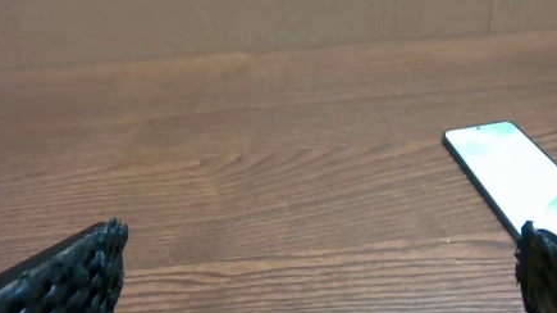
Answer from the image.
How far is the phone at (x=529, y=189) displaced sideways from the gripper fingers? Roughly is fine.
Should be 0.17 m right.

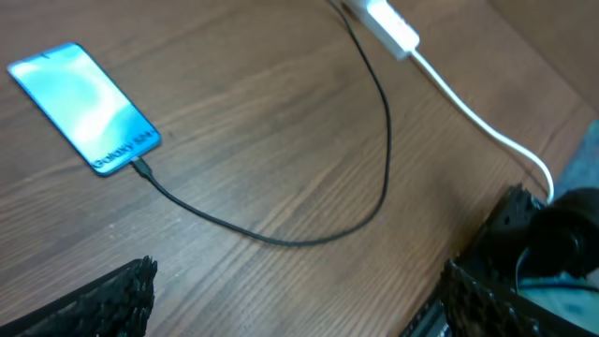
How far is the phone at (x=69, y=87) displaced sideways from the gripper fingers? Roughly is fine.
Should be 0.25 m left.

